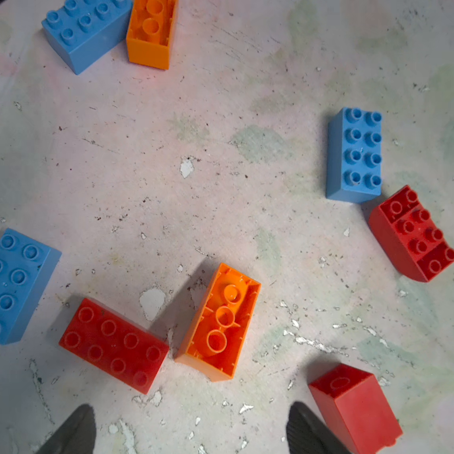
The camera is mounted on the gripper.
From the camera's view, relative to the red lego seen at [113, 345], the blue lego seen at [7, 285] is on the left.
To reach the upside-down orange lego seen at [218, 323], the red lego seen at [113, 345] would have to move horizontally in the image, toward the right.
